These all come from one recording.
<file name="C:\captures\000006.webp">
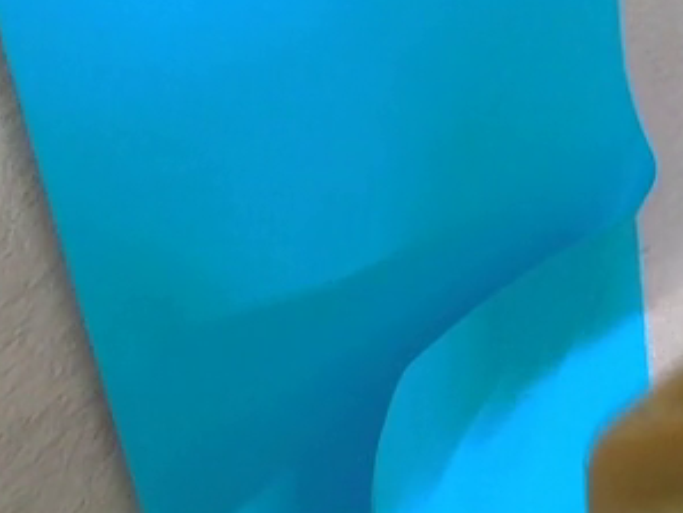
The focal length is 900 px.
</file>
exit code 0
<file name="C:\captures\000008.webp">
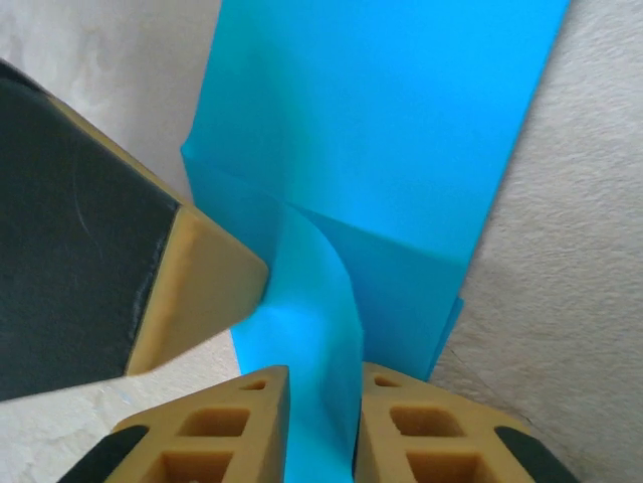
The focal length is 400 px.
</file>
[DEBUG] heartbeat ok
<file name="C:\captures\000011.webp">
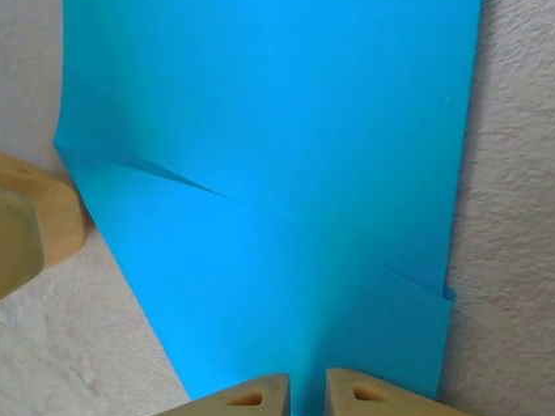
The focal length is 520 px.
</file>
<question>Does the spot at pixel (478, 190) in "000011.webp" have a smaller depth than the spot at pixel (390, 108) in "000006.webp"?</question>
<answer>Yes.</answer>
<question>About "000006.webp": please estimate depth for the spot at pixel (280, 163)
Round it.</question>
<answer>11 centimeters.</answer>
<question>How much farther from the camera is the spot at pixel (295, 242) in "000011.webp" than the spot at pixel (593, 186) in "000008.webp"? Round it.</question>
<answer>2 centimeters.</answer>
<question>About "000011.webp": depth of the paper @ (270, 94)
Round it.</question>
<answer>9 centimeters.</answer>
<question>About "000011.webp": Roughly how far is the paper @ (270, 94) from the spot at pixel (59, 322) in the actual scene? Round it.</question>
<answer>11 centimeters.</answer>
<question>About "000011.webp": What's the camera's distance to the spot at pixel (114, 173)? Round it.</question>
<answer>12 centimeters.</answer>
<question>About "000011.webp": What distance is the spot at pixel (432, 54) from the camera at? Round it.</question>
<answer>7 centimeters.</answer>
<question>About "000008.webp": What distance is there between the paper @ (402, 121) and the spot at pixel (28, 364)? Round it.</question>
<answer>9 centimeters.</answer>
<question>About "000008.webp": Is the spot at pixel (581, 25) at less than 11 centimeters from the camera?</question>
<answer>Yes.</answer>
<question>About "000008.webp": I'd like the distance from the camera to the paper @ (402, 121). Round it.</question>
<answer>9 centimeters.</answer>
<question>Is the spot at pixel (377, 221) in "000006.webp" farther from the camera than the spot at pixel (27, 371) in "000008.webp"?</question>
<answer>Yes.</answer>
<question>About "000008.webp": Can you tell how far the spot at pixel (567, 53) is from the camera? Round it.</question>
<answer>7 centimeters.</answer>
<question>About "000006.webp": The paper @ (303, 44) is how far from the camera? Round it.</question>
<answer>11 centimeters.</answer>
